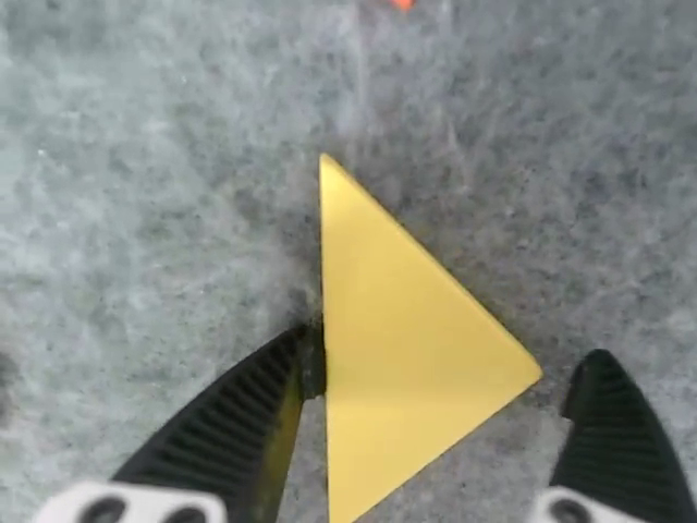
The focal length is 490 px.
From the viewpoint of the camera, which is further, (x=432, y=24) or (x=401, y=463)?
(x=401, y=463)

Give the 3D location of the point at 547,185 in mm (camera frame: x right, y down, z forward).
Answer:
(40, -16, 104)

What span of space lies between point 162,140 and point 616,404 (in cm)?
10.5

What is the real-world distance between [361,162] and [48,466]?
0.381 ft

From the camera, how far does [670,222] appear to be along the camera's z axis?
10.7cm

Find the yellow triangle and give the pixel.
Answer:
(399, 316)

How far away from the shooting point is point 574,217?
0.349ft

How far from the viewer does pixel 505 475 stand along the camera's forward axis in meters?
0.131

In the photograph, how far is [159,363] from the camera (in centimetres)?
11.9

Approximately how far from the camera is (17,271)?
0.368ft

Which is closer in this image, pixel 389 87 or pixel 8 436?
pixel 389 87

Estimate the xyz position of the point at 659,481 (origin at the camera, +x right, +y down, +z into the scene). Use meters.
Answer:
(0.049, 0.035, 0.079)

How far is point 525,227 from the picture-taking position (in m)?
0.107

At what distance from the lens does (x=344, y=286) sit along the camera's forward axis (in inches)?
4.22

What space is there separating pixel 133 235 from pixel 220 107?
1.37 inches

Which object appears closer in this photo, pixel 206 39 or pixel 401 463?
pixel 206 39

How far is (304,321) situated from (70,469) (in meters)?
0.078

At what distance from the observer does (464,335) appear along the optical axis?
11.0 cm
